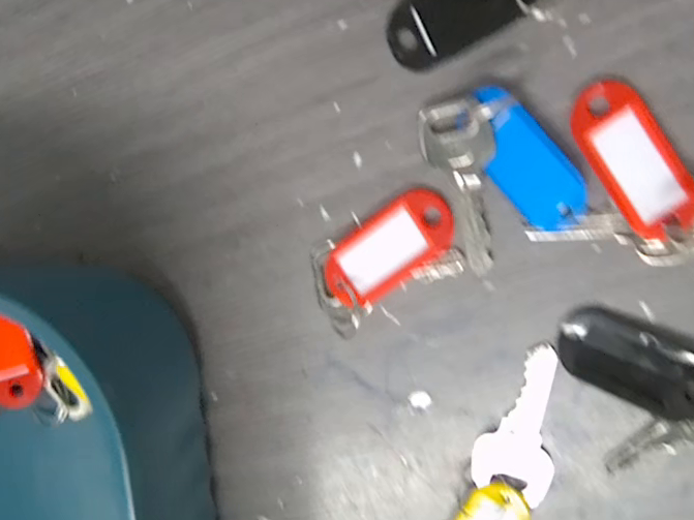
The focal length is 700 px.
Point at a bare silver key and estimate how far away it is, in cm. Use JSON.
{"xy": [457, 138], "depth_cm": 22.3}
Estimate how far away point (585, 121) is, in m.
0.21
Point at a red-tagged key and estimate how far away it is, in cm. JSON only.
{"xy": [651, 185], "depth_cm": 20.7}
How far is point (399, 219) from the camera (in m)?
0.23
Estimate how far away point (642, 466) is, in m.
0.23
